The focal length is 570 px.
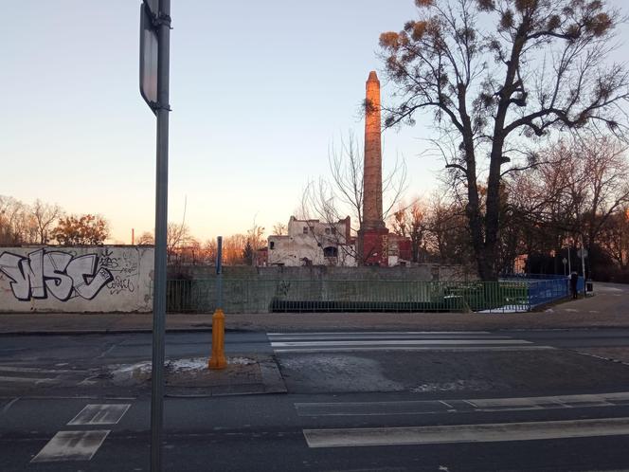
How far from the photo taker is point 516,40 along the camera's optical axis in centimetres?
2606

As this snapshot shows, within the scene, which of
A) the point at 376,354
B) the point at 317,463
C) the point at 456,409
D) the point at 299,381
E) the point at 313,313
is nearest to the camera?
the point at 317,463

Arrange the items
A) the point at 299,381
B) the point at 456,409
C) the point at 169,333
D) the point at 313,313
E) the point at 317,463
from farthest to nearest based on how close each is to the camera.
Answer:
the point at 313,313 > the point at 169,333 > the point at 299,381 > the point at 456,409 > the point at 317,463

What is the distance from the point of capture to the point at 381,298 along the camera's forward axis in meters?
22.4

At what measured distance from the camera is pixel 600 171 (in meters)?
52.1

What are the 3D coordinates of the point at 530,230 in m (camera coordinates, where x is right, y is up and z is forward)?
(10.57, 0.25, 27.69)

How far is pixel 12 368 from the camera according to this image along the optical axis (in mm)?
9891

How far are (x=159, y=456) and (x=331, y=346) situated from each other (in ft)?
32.2

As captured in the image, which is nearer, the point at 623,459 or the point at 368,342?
the point at 623,459

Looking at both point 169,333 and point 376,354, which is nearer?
point 376,354

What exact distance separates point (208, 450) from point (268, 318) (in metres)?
12.7

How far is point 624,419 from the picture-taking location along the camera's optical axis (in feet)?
22.9

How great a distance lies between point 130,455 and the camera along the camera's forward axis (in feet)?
17.8

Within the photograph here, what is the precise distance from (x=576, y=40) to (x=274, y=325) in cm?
1922

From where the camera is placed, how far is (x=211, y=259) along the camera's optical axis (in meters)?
46.6

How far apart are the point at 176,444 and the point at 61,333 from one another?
10025 mm

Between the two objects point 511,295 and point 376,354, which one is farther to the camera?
point 511,295

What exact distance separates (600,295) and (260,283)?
73.2ft

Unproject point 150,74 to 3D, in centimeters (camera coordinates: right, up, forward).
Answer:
(-86, 84, 296)

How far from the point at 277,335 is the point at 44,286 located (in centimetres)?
873

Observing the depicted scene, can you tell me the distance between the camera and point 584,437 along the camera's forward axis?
6.20 m

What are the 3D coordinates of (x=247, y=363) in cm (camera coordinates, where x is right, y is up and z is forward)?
(-119, -228, 1012)

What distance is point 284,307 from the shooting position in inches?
854
